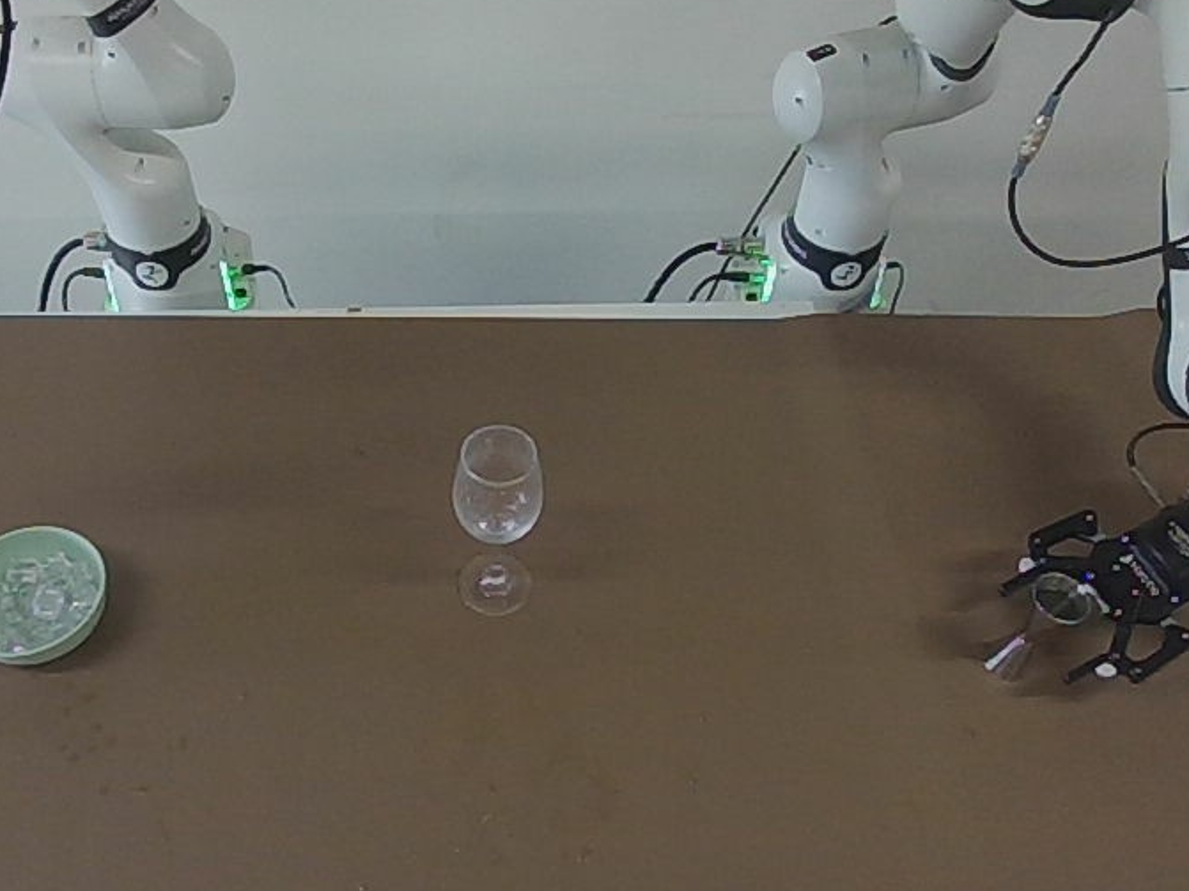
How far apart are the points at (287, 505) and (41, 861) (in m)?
0.392
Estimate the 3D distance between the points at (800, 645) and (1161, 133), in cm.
50.8
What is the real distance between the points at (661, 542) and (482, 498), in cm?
23.1
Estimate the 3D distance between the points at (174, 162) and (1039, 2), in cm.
86.7
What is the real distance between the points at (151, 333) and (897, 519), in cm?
82.7
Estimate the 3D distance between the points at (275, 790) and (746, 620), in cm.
45.4
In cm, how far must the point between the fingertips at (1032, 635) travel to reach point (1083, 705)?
8.2
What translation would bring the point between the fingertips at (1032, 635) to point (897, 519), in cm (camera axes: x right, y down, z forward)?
-7.5, -10.3, 12.1
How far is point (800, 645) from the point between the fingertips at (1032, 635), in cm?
19.9
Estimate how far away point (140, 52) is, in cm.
106.2
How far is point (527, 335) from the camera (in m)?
1.236
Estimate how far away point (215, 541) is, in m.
1.060
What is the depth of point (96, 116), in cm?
111.4
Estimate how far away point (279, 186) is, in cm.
183.8
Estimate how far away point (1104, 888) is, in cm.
87.8
